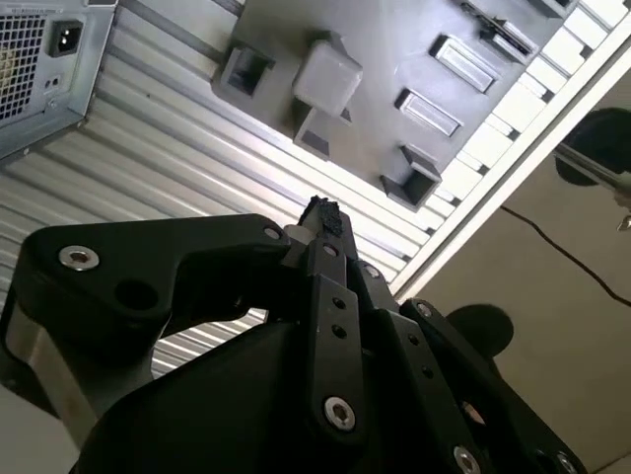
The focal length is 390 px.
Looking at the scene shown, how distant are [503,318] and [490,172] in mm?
1356

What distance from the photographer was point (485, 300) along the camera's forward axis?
4.860 feet

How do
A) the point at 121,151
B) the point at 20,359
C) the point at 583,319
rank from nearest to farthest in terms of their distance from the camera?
the point at 20,359
the point at 121,151
the point at 583,319

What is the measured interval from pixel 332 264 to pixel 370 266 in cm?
2.0

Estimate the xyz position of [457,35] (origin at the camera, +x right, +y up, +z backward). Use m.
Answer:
(0.112, 0.156, -0.300)

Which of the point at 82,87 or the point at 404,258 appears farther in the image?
the point at 404,258

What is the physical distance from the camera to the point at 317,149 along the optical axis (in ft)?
1.042

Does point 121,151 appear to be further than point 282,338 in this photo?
Yes

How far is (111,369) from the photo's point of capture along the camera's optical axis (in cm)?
6.6

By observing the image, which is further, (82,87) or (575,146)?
(575,146)

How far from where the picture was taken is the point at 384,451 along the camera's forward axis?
6.9cm

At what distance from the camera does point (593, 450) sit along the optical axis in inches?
81.10

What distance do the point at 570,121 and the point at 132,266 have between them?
39.1 centimetres

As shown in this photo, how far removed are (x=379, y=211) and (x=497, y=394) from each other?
1.022 feet

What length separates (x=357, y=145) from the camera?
0.350 metres

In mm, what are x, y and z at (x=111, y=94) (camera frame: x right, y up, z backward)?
(-174, 122, -333)

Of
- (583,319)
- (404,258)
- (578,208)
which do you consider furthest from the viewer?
(583,319)

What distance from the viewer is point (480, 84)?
0.313 meters

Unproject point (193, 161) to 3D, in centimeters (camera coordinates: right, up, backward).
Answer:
(-11.3, 7.0, -36.5)

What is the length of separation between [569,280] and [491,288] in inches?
11.37

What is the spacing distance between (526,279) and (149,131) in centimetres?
145.1

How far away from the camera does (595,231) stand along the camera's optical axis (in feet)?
4.327

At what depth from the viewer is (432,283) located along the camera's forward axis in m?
1.430
